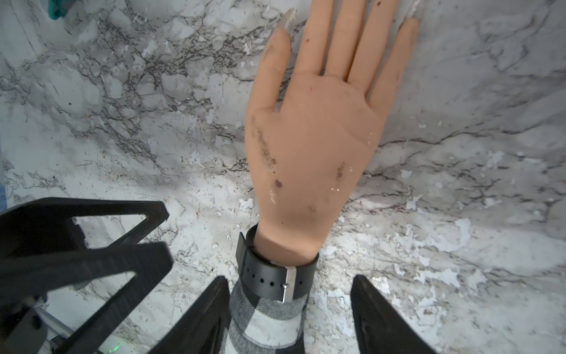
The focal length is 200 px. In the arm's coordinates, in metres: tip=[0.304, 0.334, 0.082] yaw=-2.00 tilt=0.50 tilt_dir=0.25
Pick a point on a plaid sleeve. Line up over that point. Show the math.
Plaid sleeve: pixel (266, 322)
Going straight down, the gripper lands at: (303, 254)
Offset right in the image ≈ -0.021 m
Offset up in the image ≈ -0.041 m
Image right, in the arm's axes = (cos(yaw), sin(yaw)) = (cos(-2.00), sin(-2.00)) = (-0.416, -0.909)
Image up, in the arm's axes = (-sin(yaw), cos(yaw)) = (0.909, -0.416)
Move = offset right * image right + offset up * image up = -0.021 * (-0.416, -0.909) + (-0.041) * (0.909, -0.416) = (-0.029, 0.036) m
Target = tip + move = (0.304, 0.334) + (-0.029, 0.036) = (0.275, 0.370) m
Distance to move = sqrt((-0.029)^2 + 0.036^2) = 0.046 m
Lined up to begin with (within 0.02 m)? 0.046 >= 0.02, so no
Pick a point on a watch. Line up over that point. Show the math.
Watch: pixel (280, 283)
Going straight down, the gripper lands at: (303, 254)
Offset right in the image ≈ -0.012 m
Offset up in the image ≈ -0.015 m
Image right, in the arm's axes = (cos(yaw), sin(yaw)) = (cos(-2.00), sin(-2.00)) = (-0.416, -0.909)
Image up, in the arm's axes = (-sin(yaw), cos(yaw)) = (0.909, -0.416)
Move = offset right * image right + offset up * image up = -0.012 * (-0.416, -0.909) + (-0.015) * (0.909, -0.416) = (-0.009, 0.017) m
Target = tip + move = (0.304, 0.334) + (-0.009, 0.017) = (0.295, 0.351) m
Distance to move = sqrt((-0.009)^2 + 0.017^2) = 0.019 m
Lined up to begin with (within 0.02 m)? 0.019 < 0.02, so yes
